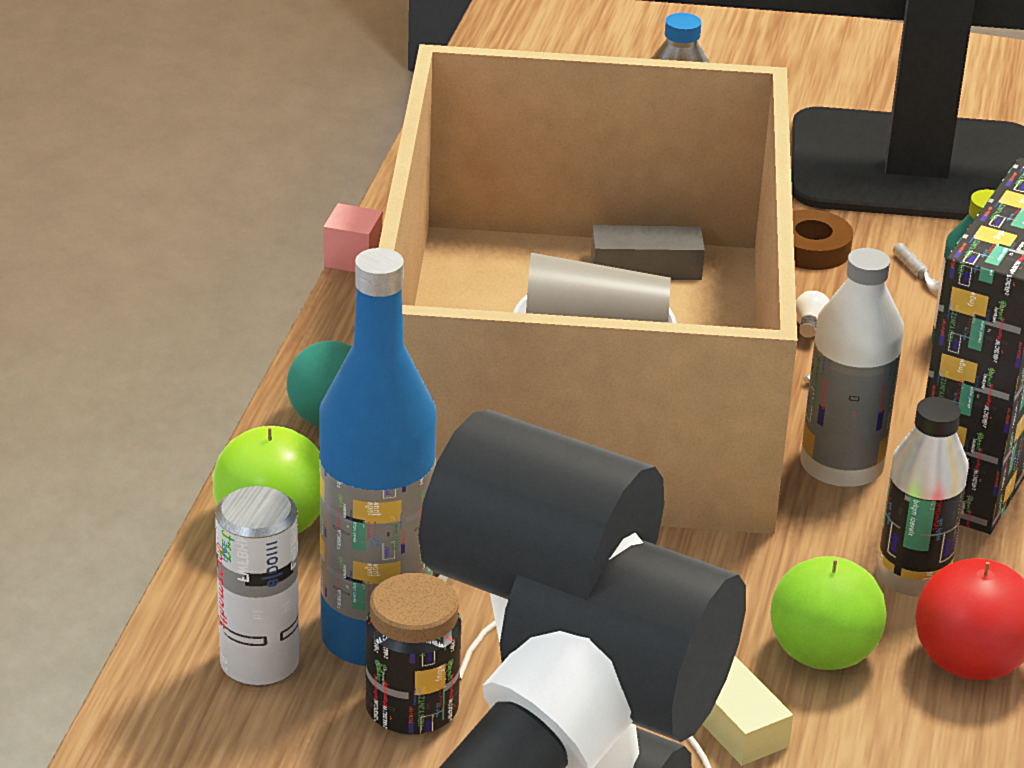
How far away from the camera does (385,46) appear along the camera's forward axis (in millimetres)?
4215

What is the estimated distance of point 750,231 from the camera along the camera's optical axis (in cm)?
226.1

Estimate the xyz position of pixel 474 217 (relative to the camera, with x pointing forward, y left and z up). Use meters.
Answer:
(2.272, 0.032, 0.141)

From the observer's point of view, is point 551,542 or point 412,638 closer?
point 551,542

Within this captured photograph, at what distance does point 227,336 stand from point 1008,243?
1806 mm

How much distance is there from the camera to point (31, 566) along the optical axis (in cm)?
312.6

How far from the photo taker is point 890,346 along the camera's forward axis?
1.939m

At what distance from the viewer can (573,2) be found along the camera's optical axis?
264.1cm

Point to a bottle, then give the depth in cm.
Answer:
(372, 459), 171.7 cm

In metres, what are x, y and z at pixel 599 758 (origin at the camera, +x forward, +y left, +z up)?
(1.295, -0.042, -0.181)

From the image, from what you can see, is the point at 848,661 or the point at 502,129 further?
the point at 502,129

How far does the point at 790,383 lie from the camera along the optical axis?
1877 millimetres

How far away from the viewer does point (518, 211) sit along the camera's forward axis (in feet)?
7.432

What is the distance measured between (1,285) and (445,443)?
5.948 ft

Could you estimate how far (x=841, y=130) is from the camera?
2.429 metres

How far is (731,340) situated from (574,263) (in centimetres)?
17.7

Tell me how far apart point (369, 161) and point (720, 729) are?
2.255 m
